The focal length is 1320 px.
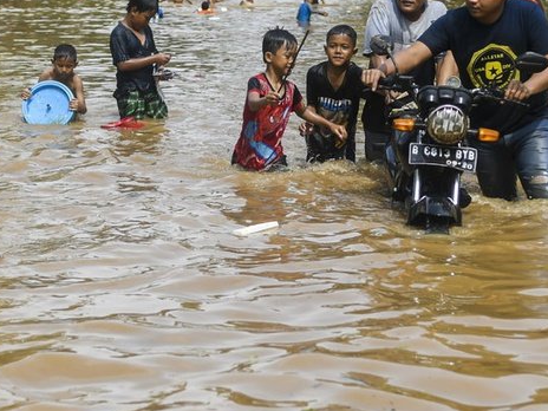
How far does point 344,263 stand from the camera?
21.4ft

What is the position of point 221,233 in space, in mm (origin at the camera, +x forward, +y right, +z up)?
(7348, -293, -155)

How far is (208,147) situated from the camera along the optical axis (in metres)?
10.9

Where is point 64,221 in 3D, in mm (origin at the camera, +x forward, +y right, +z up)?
(7669, -1225, -93)

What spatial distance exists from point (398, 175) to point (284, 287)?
1978 millimetres

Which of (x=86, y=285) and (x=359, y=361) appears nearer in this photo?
(x=359, y=361)

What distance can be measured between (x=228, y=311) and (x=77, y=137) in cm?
602

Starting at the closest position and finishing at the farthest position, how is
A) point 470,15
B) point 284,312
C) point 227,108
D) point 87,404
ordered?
point 87,404, point 284,312, point 470,15, point 227,108

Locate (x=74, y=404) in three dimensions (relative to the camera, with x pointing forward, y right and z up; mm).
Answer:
(4425, -670, -670)

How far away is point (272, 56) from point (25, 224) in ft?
6.75

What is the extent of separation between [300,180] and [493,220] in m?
1.74

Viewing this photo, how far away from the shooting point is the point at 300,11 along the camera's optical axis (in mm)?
25409

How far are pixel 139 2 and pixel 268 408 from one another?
24.8 ft

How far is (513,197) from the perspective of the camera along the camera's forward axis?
26.3ft

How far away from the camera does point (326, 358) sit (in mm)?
4913

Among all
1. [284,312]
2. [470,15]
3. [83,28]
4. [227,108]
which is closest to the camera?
[284,312]

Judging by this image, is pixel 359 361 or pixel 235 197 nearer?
pixel 359 361

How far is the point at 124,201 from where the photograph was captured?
841cm

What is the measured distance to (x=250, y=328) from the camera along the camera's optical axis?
5.36m

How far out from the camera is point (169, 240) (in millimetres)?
7145

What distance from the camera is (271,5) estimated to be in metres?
39.0

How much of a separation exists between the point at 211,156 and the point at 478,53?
10.8 ft

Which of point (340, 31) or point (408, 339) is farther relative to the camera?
point (340, 31)
